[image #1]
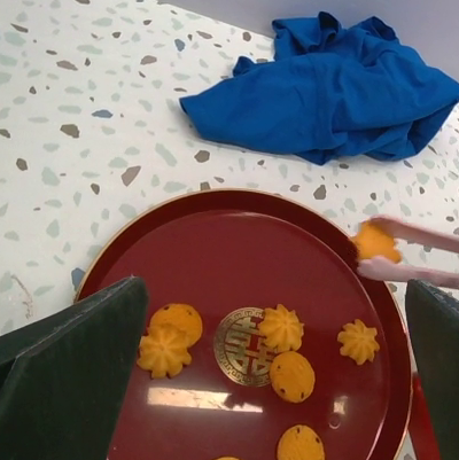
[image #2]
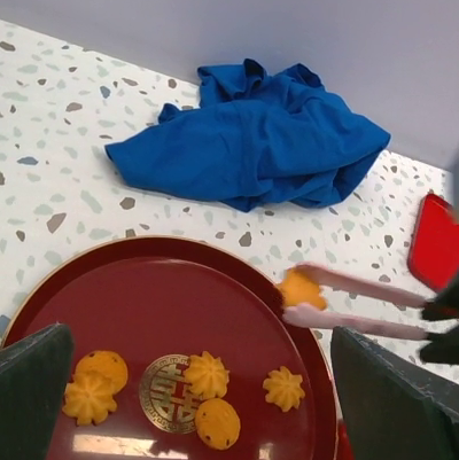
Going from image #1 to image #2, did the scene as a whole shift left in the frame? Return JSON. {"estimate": "yes"}
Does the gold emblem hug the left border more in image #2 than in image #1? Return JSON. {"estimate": "yes"}
